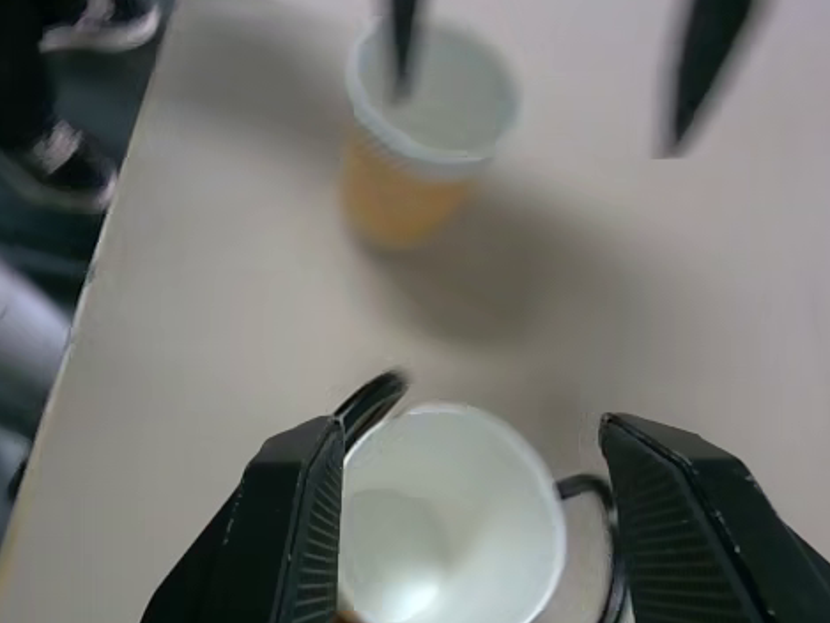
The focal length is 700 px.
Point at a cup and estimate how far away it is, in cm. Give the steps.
Location: (464, 85)
Edge pixels: (349, 133), (500, 141)
Apparent size = sqrt((500 - 349)**2 + (141 - 133)**2) = 151 px
True size ~ 6.3 cm
Distance from the camera = focal length * true size / apparent size = 700 * 6.3 / 151 = 29.2 cm
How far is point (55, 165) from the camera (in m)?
1.04
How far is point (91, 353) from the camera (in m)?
0.29
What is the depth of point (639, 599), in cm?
8.9
